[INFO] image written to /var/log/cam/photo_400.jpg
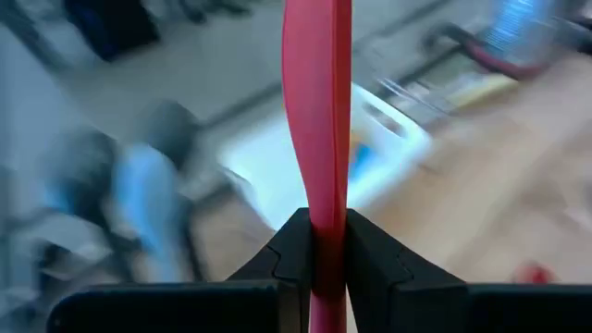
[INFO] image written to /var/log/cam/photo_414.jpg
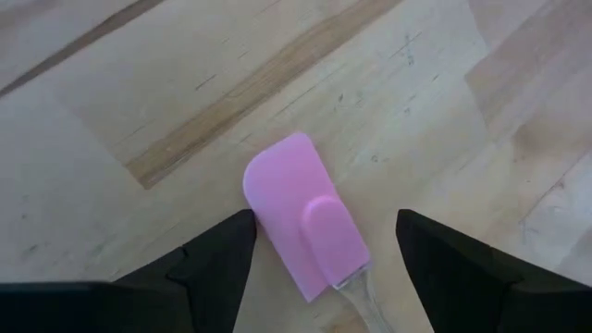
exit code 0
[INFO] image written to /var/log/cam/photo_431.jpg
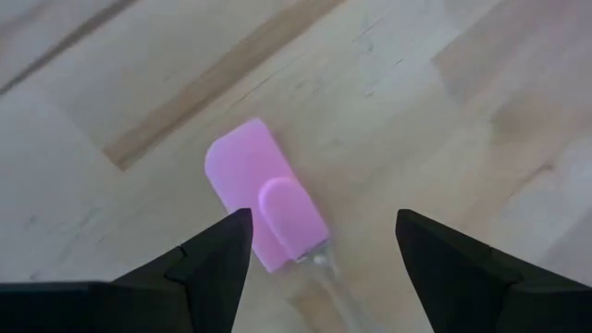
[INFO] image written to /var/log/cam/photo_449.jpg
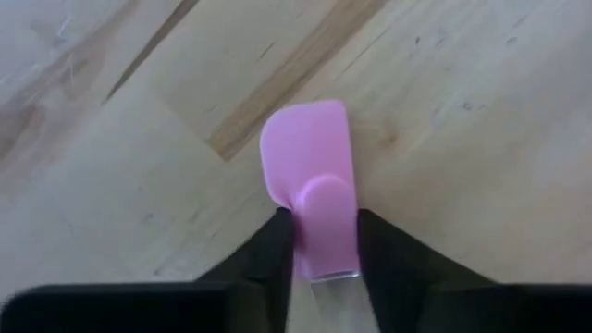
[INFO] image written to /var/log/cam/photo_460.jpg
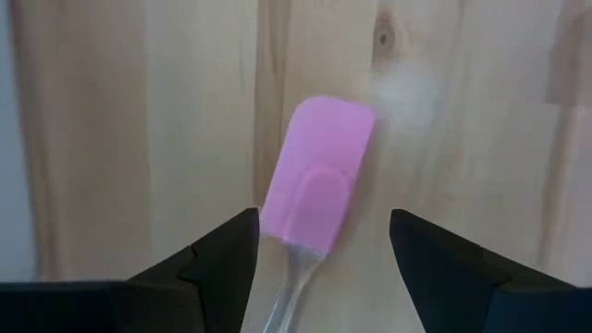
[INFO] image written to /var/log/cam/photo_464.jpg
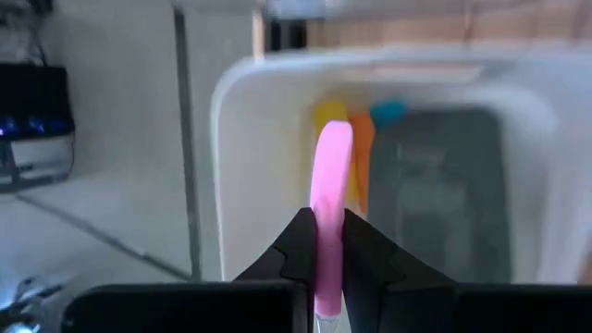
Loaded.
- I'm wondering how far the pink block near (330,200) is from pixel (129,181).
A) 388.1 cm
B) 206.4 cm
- B) 206.4 cm
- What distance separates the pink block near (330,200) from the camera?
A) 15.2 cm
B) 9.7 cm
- B) 9.7 cm
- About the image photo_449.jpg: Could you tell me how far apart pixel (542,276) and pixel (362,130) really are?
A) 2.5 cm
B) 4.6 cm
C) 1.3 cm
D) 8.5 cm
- D) 8.5 cm
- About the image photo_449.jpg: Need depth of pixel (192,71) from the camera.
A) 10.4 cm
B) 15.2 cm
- A) 10.4 cm
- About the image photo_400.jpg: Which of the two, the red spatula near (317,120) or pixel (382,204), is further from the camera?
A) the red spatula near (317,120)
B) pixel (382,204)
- B) pixel (382,204)
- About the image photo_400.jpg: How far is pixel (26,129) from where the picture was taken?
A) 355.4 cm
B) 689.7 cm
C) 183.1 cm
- C) 183.1 cm
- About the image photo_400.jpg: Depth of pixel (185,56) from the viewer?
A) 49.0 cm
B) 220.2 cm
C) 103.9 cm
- B) 220.2 cm
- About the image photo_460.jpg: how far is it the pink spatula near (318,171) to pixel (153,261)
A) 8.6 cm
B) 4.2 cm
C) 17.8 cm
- A) 8.6 cm
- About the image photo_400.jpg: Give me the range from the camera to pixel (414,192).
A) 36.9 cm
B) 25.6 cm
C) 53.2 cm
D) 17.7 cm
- A) 36.9 cm
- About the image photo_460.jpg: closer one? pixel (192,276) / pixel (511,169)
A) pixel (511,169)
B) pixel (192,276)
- B) pixel (192,276)
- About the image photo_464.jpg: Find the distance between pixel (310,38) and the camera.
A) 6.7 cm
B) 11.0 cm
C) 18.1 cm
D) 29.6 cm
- C) 18.1 cm
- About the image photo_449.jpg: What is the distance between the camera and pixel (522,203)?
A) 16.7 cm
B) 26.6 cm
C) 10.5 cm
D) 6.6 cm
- C) 10.5 cm
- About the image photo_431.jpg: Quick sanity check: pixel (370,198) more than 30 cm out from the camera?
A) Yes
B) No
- B) No
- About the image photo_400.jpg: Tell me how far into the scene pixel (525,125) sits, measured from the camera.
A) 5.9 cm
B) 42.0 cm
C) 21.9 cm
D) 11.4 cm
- B) 42.0 cm
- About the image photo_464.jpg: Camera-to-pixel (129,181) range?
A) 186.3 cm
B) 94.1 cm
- A) 186.3 cm
